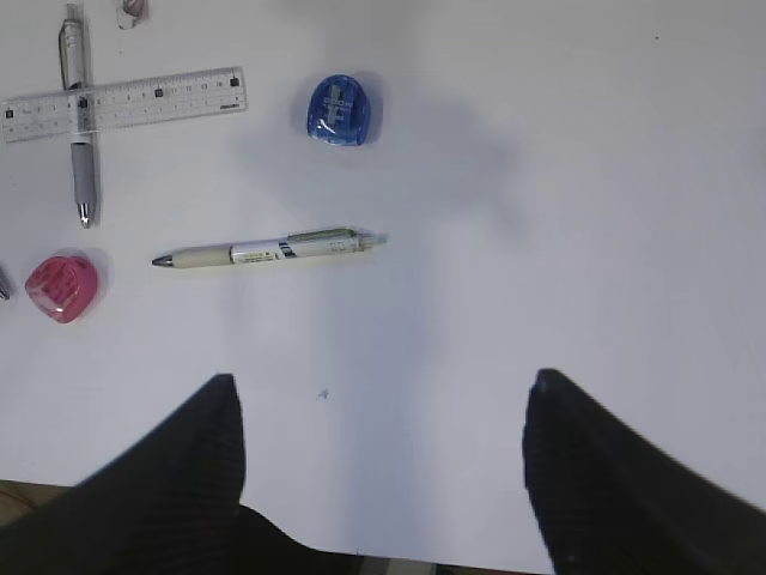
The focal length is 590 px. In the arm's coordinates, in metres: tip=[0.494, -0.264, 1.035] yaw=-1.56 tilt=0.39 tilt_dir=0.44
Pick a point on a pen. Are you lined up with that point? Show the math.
Pen: pixel (341, 240)
Going straight down, the gripper lands at: (437, 276)
Gap right in the image ≈ -0.059 m
Gap up in the image ≈ 0.023 m
Image right, in the arm's axes = (cos(yaw), sin(yaw)) = (cos(-1.56), sin(-1.56)) = (0.011, -1.000)
Image up, in the arm's axes = (-sin(yaw), cos(yaw)) = (1.000, 0.011)
Move = gap right × image right + gap up × image up = -0.059 × (0.011, -1.000) + 0.023 × (1.000, 0.011) = (0.022, 0.059) m
New position = tip + move = (0.494, -0.264) + (0.022, 0.059) = (0.516, -0.205) m
Distance to move = √(0.022² + 0.059²) = 0.063 m
Lined up (within 0.02 m)? 0.063 ≥ 0.02, so no
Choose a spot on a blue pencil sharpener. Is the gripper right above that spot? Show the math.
Blue pencil sharpener: pixel (339, 108)
Going straight down, the gripper lands at: (437, 276)
Gap right in the image ≈ -0.060 m
Gap up in the image ≈ 0.102 m
Image right, in the arm's axes = (cos(yaw), sin(yaw)) = (cos(-1.56), sin(-1.56)) = (0.011, -1.000)
Image up, in the arm's axes = (-sin(yaw), cos(yaw)) = (1.000, 0.011)
Move = gap right × image right + gap up × image up = -0.060 × (0.011, -1.000) + 0.102 × (1.000, 0.011) = (0.101, 0.061) m
New position = tip + move = (0.494, -0.264) + (0.101, 0.061) = (0.595, -0.203) m
Distance to move = √(0.101² + 0.061²) = 0.118 m
Lined up (within 0.02 m)? 0.118 ≥ 0.02, so no
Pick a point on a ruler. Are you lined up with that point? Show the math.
Ruler: pixel (152, 101)
Going straight down, the gripper lands at: (437, 276)
Gap right in the image ≈ -0.189 m
Gap up in the image ≈ 0.112 m
Image right, in the arm's axes = (cos(yaw), sin(yaw)) = (cos(-1.56), sin(-1.56)) = (0.011, -1.000)
Image up, in the arm's axes = (-sin(yaw), cos(yaw)) = (1.000, 0.011)
Move = gap right × image right + gap up × image up = -0.189 × (0.011, -1.000) + 0.112 × (1.000, 0.011) = (0.110, 0.190) m
New position = tip + move = (0.494, -0.264) + (0.110, 0.190) = (0.604, -0.074) m
Distance to move = √(0.110² + 0.190²) = 0.220 m
Lined up (within 0.02 m)? 0.220 ≥ 0.02, so no
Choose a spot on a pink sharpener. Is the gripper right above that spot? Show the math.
Pink sharpener: pixel (62, 286)
Going straight down, the gripper lands at: (437, 276)
Gap right in the image ≈ -0.238 m
Gap up in the image ≈ -0.008 m
Image right, in the arm's axes = (cos(yaw), sin(yaw)) = (cos(-1.56), sin(-1.56)) = (0.011, -1.000)
Image up, in the arm's axes = (-sin(yaw), cos(yaw)) = (1.000, 0.011)
Move = gap right × image right + gap up × image up = -0.238 × (0.011, -1.000) + (-0.008) × (1.000, 0.011) = (-0.011, 0.238) m
New position = tip + move = (0.494, -0.264) + (-0.011, 0.238) = (0.483, -0.026) m
Distance to move = √((-0.011)² + 0.238²) = 0.238 m
Lined up (within 0.02 m)? 0.238 ≥ 0.02, so no
